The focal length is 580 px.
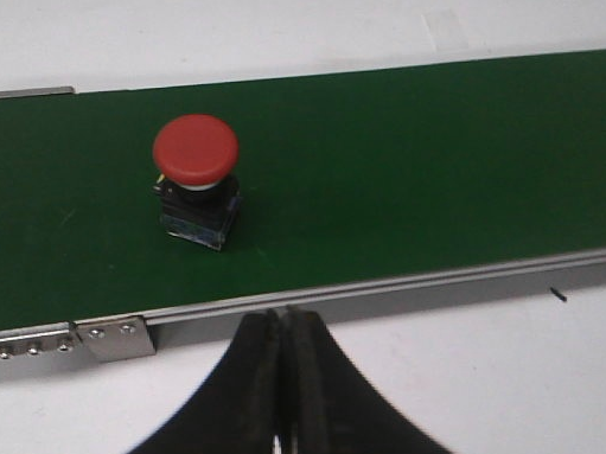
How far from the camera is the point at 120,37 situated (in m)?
0.463

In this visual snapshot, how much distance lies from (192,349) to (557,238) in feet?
0.736

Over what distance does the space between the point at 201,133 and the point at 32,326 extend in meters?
0.129

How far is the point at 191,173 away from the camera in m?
0.251

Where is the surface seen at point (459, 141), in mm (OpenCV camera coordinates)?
(97, -53, 364)

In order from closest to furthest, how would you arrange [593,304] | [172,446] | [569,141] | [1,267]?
[172,446] → [1,267] → [569,141] → [593,304]

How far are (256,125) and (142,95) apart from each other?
2.88 inches

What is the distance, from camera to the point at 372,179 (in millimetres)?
345

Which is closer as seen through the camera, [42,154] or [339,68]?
[42,154]

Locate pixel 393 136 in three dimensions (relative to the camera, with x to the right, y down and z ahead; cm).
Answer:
(5.6, -5.6, 36.2)

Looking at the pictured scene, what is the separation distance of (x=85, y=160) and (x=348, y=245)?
0.158 meters

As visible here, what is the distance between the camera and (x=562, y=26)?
0.525 m

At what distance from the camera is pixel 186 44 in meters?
0.468

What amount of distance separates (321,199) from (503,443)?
0.179m

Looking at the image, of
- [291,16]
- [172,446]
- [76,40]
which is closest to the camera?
[172,446]

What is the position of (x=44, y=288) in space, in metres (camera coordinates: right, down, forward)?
(-0.132, 0.032, 0.295)

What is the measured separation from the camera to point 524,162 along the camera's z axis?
361mm

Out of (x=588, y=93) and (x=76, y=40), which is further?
(x=76, y=40)

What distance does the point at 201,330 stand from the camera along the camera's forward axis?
0.364m

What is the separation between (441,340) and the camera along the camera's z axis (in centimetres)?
37.7

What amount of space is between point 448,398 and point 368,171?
147mm

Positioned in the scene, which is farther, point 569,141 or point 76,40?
point 76,40

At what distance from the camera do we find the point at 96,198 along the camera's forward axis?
32.2cm
